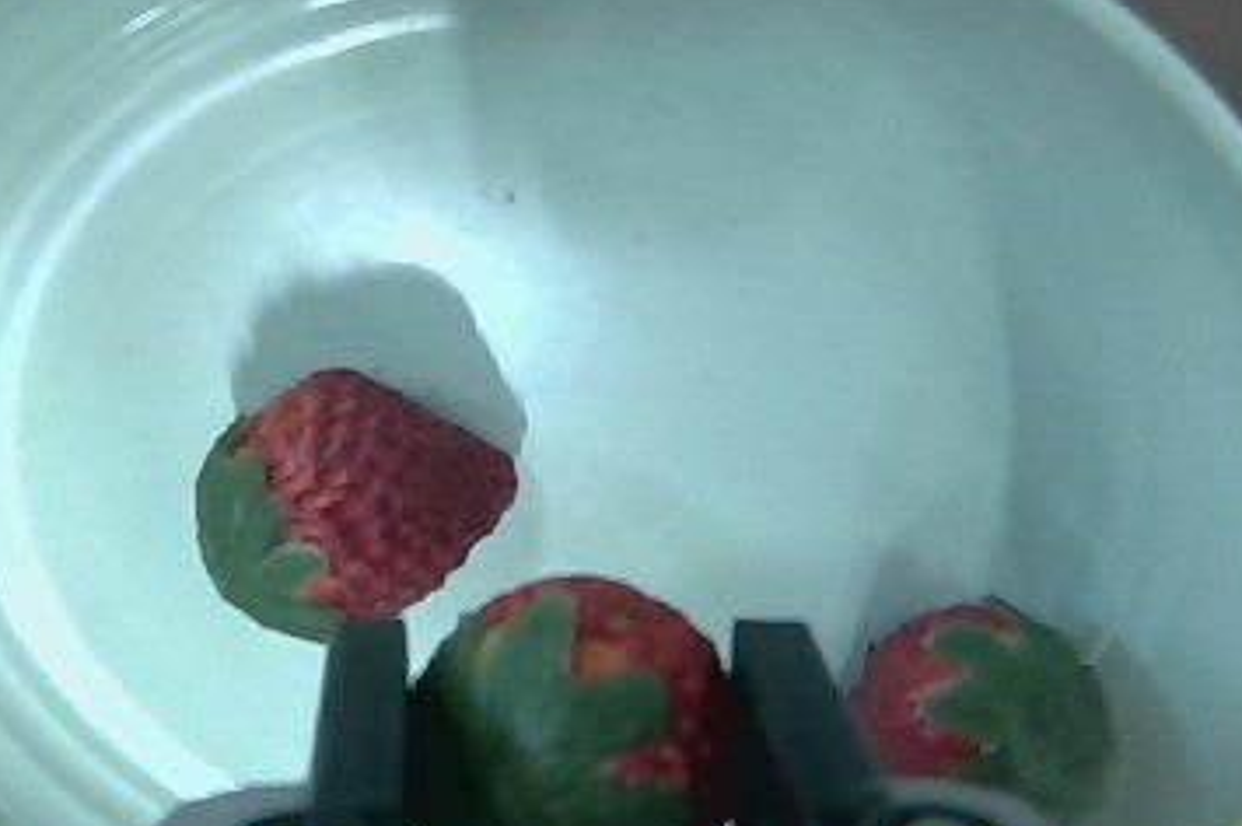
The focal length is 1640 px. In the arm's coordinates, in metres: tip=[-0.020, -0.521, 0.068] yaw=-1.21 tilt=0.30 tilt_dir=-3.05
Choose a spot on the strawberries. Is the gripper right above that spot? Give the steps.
Strawberries: at (568, 747)
Where the gripper would land: (575, 706)
Error right in the picture ~ 0.000 m
Error up in the picture ~ 0.013 m (measured parallel to the ground, though from here the point appears below the landing spot)
Picture right, in the arm's axes = (cos(yaw), sin(yaw)) = (cos(-1.21), sin(-1.21)) = (0.353, -0.936)
Picture up, in the arm's axes = (-sin(yaw), cos(yaw)) = (0.936, 0.353)
Move = error right * picture right + error up * picture up = 0.000 * (0.353, -0.936) + 0.013 * (0.936, 0.353) = (0.012, 0.005) m
Target = tip + move = (-0.020, -0.521) + (0.012, 0.005) = (-0.008, -0.516) m
Length of the move = sqrt(0.012**2 + 0.005**2) = 0.013 m
Lined up (within 0.02 m)? 0.013 < 0.02, so yes
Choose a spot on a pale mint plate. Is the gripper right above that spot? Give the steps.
Pale mint plate: at (711, 176)
Where the gripper would land: (575, 706)
Error right in the picture ~ 0.014 m
Error up in the picture ~ 0.034 m
Picture right, in the arm's axes = (cos(yaw), sin(yaw)) = (cos(-1.21), sin(-1.21)) = (0.353, -0.936)
Picture up, in the arm's axes = (-sin(yaw), cos(yaw)) = (0.936, 0.353)
Move = error right * picture right + error up * picture up = 0.014 * (0.353, -0.936) + 0.034 * (0.936, 0.353) = (0.037, -0.001) m
Target = tip + move = (-0.020, -0.521) + (0.037, -0.001) = (0.017, -0.522) m
Length of the move = sqrt(0.037**2 + (-0.001)**2) = 0.037 m
Lined up (within 0.02 m)? 0.037 >= 0.02, so no
